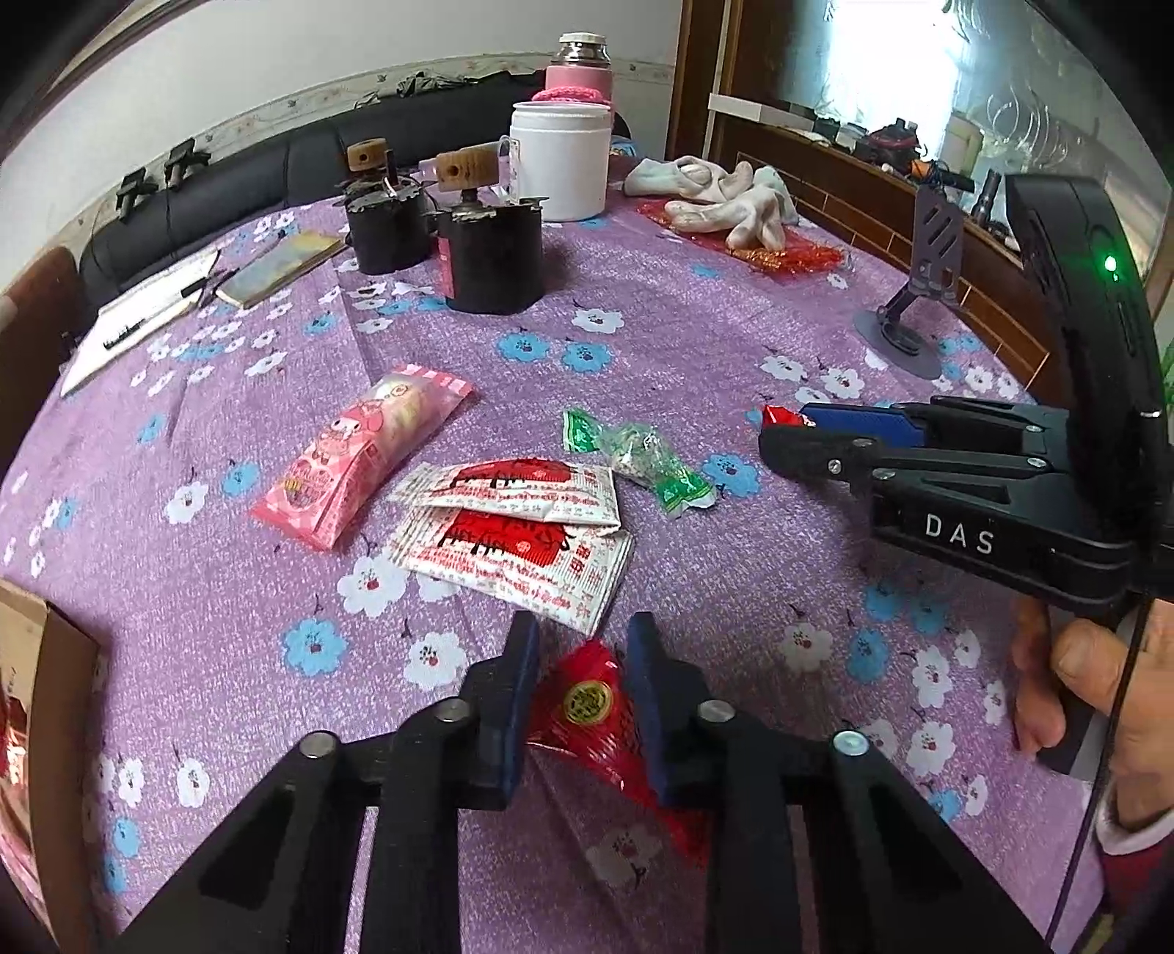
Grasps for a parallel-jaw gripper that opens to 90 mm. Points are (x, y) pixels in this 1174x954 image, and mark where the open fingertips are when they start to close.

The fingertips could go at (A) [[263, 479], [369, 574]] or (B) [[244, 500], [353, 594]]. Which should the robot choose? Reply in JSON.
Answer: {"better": "A", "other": "slips"}

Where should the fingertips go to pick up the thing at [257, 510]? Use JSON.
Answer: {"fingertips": [[317, 420], [470, 453]]}

